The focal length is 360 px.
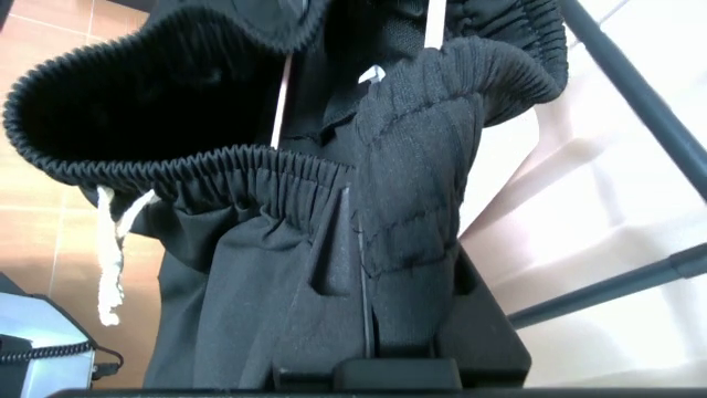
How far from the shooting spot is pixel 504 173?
67.2cm

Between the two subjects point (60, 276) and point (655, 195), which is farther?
point (60, 276)

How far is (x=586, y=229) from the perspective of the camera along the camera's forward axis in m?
0.63

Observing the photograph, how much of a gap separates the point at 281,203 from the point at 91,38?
5.799 feet

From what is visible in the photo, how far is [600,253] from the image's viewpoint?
24.12 inches

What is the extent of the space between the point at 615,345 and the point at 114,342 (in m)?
1.18

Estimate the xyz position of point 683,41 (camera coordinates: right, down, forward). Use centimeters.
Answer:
(47.5, -21.7, 50.9)

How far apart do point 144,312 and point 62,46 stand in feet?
3.48

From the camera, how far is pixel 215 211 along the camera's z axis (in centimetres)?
16.7

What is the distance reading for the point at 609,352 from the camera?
58.5 cm

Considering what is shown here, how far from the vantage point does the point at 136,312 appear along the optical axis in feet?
3.47

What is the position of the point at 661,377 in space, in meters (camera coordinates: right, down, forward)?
(0.476, 0.280, 0.541)

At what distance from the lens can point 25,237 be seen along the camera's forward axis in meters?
1.01

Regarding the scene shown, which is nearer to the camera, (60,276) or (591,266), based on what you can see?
(591,266)

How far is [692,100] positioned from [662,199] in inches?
5.64

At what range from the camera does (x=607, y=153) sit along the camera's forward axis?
1.897ft

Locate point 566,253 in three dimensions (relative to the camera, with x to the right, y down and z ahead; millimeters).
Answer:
(402, 109, 662)

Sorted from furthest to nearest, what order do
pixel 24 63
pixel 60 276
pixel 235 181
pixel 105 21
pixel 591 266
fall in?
pixel 105 21
pixel 24 63
pixel 60 276
pixel 591 266
pixel 235 181

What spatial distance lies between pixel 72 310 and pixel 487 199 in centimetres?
110.9

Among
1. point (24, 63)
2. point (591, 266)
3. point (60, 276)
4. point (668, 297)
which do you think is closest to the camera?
point (668, 297)

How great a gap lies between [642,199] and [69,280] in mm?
1353

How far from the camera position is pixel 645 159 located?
539 millimetres

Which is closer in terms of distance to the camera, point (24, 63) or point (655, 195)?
point (655, 195)
